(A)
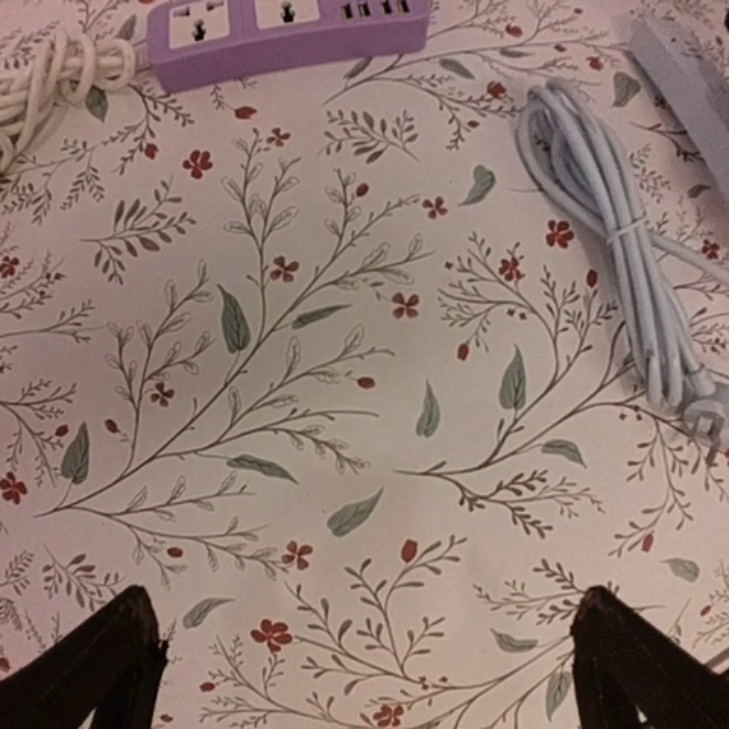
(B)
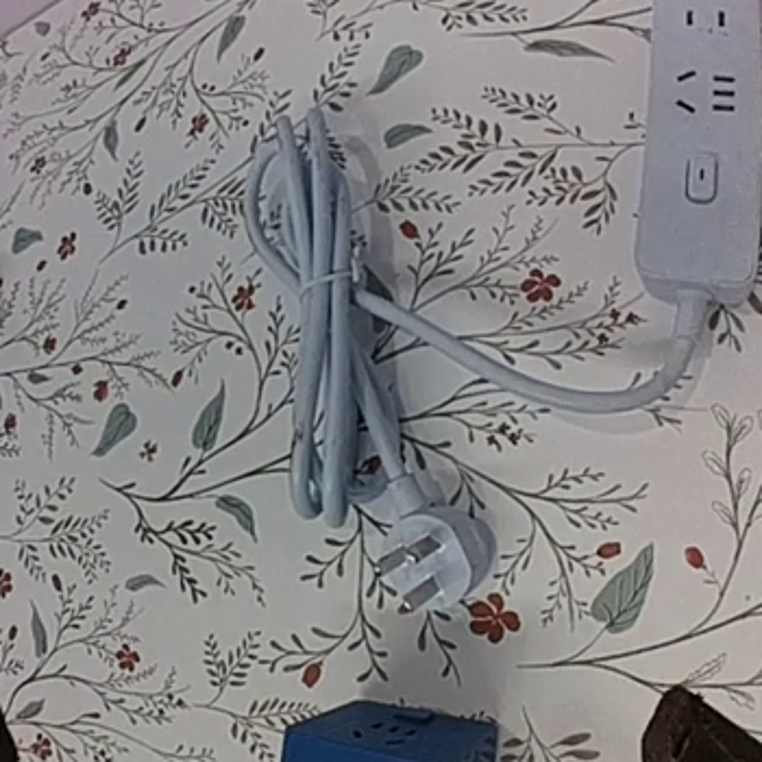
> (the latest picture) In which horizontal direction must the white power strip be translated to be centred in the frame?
left
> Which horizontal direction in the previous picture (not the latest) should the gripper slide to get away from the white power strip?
left
